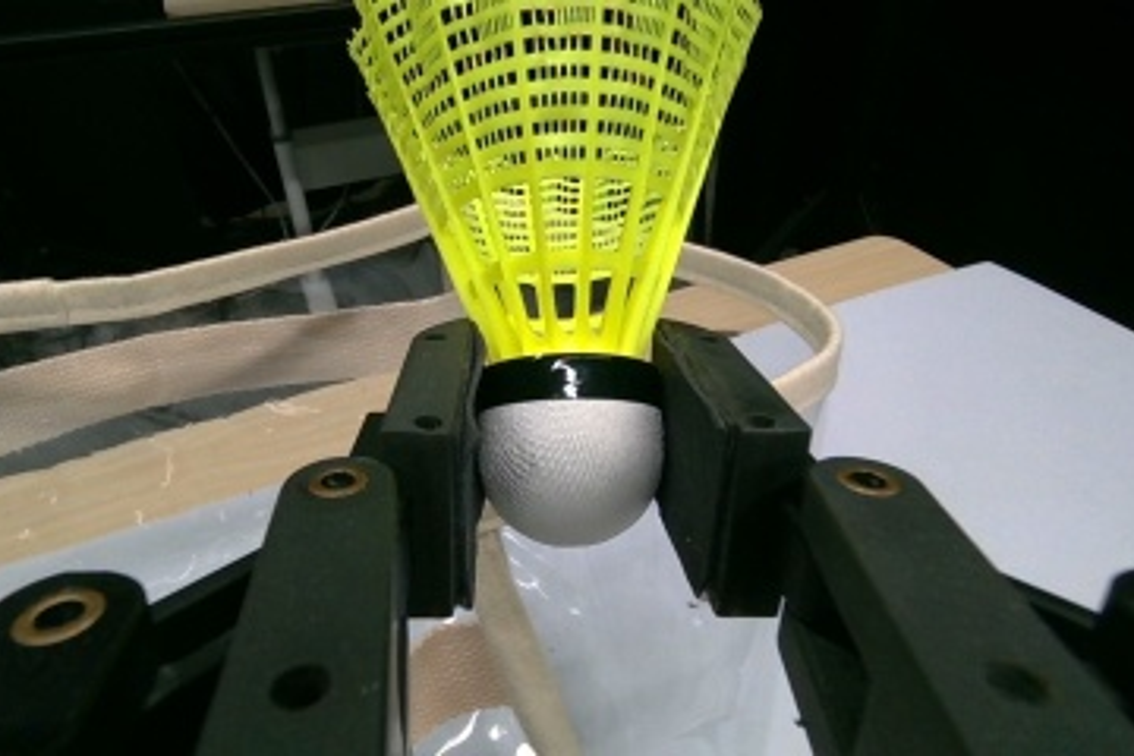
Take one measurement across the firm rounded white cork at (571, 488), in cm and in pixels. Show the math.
Real span: about 1.9 cm
Opposite edges: (571, 398), (571, 546)
Span in pixels = 546 - 398 = 148 px
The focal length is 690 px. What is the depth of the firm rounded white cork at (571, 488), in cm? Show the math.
Depth = focal length * real span / span in pixels = 690 * 1.9 / 148 = 8.9 cm
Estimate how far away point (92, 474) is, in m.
0.41
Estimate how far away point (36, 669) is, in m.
0.05
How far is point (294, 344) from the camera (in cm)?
23.1
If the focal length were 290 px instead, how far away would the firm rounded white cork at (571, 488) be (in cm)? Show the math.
Depth = focal length * real span / span in pixels = 290 * 1.9 / 148 = 3.7 cm
